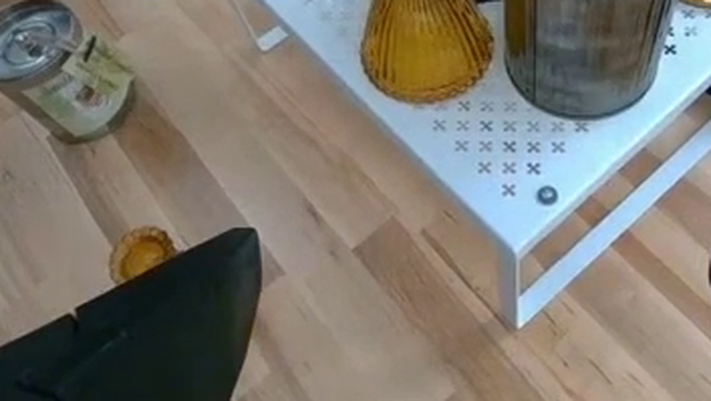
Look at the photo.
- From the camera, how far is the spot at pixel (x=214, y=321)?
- Somewhere near 9.3cm.
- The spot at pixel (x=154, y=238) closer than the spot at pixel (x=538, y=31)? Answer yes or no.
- No.
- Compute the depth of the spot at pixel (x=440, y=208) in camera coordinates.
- Approximately 46.6cm.
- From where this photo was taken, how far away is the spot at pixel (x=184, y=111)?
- Depth: 55.1cm.
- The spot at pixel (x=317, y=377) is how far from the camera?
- Around 43.8cm.
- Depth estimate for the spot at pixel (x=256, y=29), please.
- The spot at pixel (x=256, y=29) sits about 56.9cm away.
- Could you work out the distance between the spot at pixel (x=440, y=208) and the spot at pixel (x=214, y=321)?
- It's about 38.2cm.
